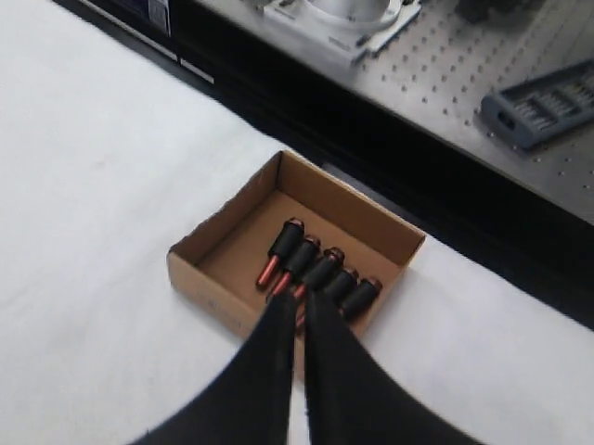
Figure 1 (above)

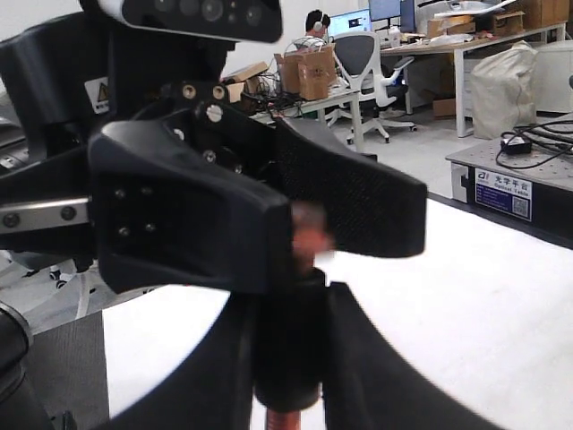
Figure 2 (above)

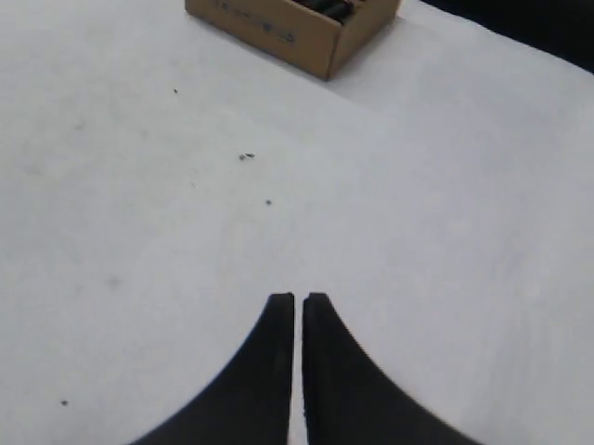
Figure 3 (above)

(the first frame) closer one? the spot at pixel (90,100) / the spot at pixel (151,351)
The spot at pixel (151,351).

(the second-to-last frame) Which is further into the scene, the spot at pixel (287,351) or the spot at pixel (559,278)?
The spot at pixel (559,278).

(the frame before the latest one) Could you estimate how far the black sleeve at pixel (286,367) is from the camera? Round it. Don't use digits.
Eleven centimetres.

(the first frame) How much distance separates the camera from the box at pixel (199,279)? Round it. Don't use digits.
Thirty-two centimetres.

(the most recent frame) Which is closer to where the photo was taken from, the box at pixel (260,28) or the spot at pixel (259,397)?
The spot at pixel (259,397).

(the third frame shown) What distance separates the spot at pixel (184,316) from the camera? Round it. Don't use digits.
Twenty-four centimetres.

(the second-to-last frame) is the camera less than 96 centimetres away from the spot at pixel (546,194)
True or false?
True.

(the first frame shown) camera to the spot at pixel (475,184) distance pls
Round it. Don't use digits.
Forty-five centimetres.

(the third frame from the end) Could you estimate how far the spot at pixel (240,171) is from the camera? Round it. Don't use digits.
Forty-six centimetres.

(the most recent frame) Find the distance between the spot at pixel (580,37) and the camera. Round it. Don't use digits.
Forty-eight centimetres.

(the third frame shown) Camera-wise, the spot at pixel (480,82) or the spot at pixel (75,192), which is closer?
The spot at pixel (75,192).

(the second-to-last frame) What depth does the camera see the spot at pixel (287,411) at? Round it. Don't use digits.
Eleven centimetres.

